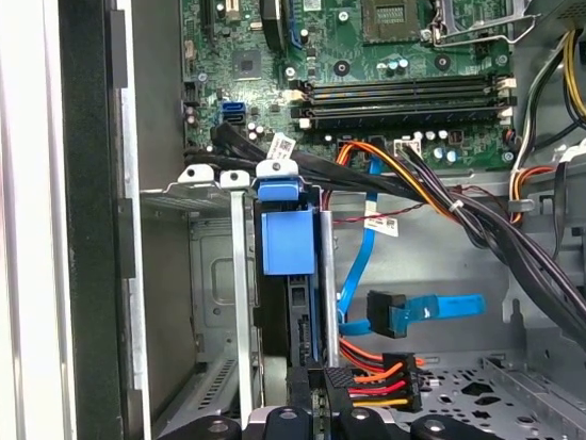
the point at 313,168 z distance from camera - 25.0 centimetres.
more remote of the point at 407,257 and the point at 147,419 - The point at 407,257.
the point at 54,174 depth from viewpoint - 34.3 centimetres.
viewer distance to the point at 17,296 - 34.1 centimetres.
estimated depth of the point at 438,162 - 31.4 centimetres.
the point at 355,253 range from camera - 33.0 centimetres.
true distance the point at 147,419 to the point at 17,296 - 24.4 centimetres.
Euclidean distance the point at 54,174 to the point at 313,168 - 22.7 centimetres.
